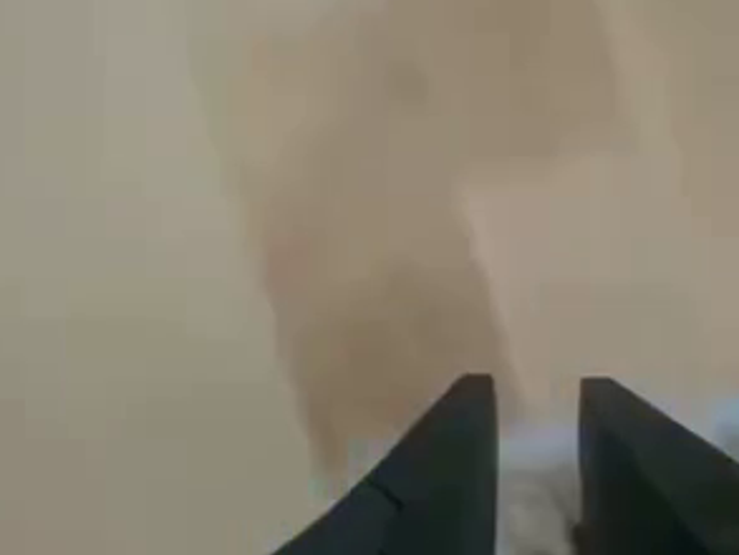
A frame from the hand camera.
1. I'm trying to figure out how much farther back the spot at x=225, y=145 is than the spot at x=722, y=488. Any idea? Tell me briefly.
Roughly 10.8 cm farther from the camera.
